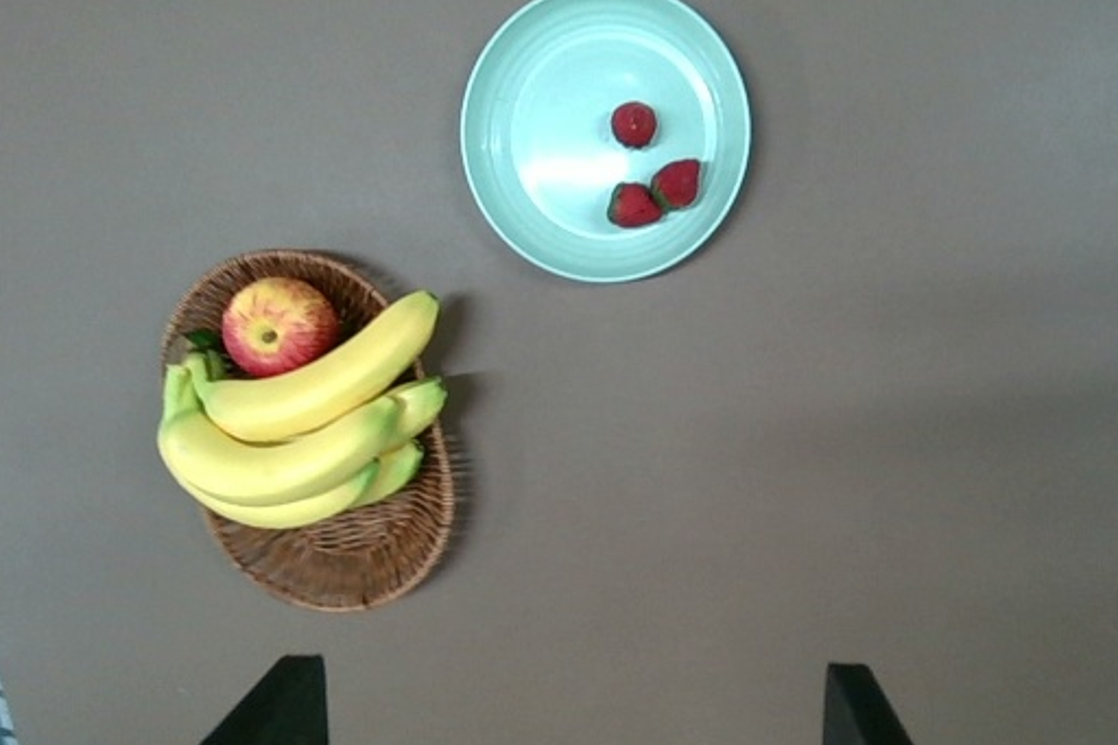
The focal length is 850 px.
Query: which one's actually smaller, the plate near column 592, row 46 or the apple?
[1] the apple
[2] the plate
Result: [1]
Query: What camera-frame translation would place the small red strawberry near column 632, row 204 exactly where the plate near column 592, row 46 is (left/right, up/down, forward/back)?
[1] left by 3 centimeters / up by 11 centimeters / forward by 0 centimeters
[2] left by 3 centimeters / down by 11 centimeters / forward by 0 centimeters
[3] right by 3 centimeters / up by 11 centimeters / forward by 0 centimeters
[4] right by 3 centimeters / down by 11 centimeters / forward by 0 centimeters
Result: [1]
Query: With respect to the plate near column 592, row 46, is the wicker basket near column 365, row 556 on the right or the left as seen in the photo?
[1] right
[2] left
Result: [2]
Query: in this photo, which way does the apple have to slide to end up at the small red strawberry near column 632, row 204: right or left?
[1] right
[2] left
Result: [1]
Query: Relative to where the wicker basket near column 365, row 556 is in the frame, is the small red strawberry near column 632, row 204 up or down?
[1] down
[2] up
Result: [2]
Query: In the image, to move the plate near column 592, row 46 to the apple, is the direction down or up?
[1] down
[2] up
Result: [1]
